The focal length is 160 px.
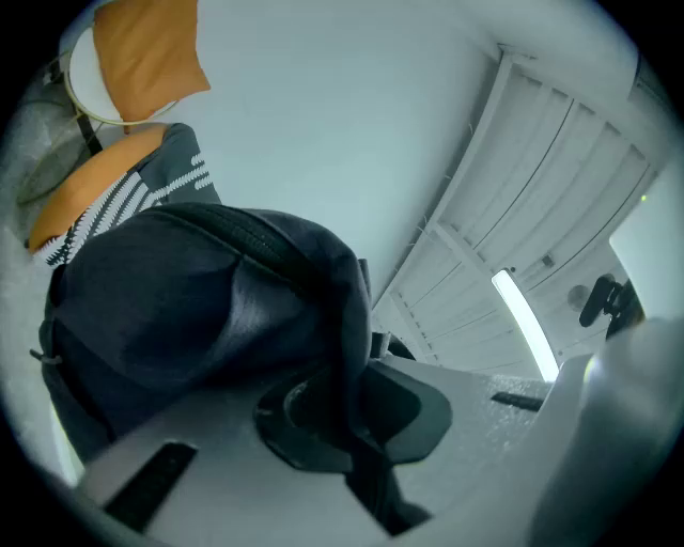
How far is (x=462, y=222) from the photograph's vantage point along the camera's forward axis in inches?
62.59

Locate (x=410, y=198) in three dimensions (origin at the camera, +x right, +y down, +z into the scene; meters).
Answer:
(0.734, -0.809, 1.580)

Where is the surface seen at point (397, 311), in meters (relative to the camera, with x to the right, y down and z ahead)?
(1.102, 0.791, 3.153)

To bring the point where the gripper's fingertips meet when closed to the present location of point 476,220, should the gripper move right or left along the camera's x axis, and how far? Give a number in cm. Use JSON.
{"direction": "right", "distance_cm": 144.6}

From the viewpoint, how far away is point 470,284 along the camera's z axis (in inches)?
67.30

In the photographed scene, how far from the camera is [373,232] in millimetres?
1819

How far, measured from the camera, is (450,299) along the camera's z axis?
6.783 feet

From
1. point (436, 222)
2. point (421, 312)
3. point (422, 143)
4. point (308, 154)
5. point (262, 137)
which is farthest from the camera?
point (421, 312)

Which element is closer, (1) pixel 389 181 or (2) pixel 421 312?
(1) pixel 389 181

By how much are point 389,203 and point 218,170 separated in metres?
1.456

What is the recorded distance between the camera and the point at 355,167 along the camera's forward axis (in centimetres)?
107.7

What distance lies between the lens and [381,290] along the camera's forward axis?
3656mm

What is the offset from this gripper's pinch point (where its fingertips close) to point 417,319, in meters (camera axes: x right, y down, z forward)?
(1.427, 0.861, 2.782)

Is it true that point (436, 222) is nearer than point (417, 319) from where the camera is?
Yes

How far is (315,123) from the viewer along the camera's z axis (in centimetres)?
72.8

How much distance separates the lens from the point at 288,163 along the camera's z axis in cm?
87.4

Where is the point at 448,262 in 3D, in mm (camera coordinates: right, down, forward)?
(1411, -141, 1940)

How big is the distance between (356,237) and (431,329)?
2.174 metres

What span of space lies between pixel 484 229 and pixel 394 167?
116.8cm

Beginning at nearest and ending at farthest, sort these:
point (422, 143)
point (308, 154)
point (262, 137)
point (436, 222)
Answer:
1. point (262, 137)
2. point (308, 154)
3. point (422, 143)
4. point (436, 222)

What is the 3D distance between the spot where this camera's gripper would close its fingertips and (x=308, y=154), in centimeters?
113.2

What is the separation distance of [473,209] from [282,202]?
74.70 inches

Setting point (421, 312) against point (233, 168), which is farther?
point (421, 312)

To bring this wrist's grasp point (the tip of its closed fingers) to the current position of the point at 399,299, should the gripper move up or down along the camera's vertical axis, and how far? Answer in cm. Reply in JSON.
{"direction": "down", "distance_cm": 50.1}

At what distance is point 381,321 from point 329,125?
4009 mm

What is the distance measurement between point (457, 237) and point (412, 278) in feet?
3.896

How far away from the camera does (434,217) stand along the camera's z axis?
5.677 ft
